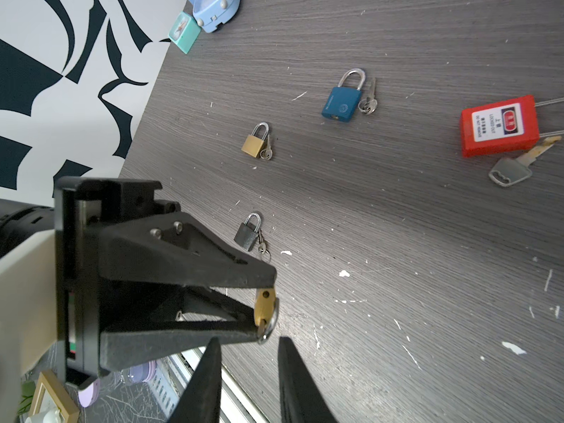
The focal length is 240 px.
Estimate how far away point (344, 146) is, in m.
0.298
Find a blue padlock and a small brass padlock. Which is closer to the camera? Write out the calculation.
Blue padlock: at (345, 97), depth: about 29.5 cm
Small brass padlock: at (253, 145), depth: about 37.0 cm
Compare the depths: 29.5 < 37.0
Answer: blue padlock
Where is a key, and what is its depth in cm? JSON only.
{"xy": [509, 172], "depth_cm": 20.9}
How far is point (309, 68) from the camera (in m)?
0.349
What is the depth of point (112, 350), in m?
0.108
